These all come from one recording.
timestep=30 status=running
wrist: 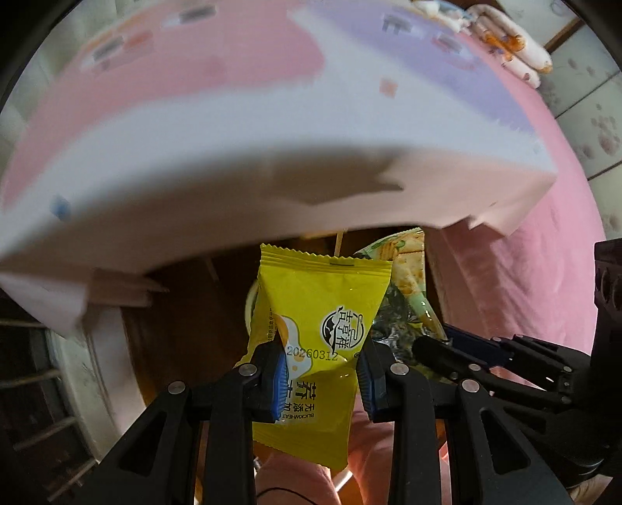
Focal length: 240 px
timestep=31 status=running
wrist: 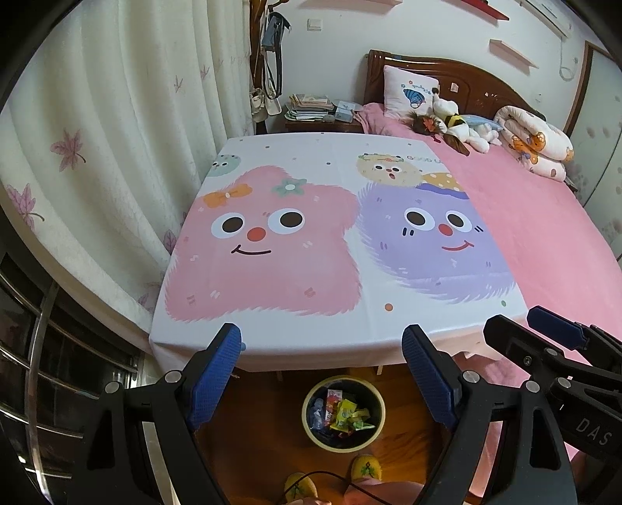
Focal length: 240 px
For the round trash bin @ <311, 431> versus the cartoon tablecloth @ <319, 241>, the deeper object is the round trash bin.
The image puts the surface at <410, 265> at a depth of 0.406 m.
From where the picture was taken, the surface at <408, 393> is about 0.830 m away.
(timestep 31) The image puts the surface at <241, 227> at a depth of 0.447 m.
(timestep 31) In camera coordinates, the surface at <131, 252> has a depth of 0.344 m.
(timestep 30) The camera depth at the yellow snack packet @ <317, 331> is 0.088 m.
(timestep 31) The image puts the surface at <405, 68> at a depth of 1.091 m.
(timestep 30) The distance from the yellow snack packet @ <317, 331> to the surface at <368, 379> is 0.027 m.
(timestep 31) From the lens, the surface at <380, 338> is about 0.326 m away.
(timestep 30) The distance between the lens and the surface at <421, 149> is 0.128 m.
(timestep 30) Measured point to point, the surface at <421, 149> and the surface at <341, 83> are 0.068 m apart.
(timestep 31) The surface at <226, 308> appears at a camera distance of 0.346 m.
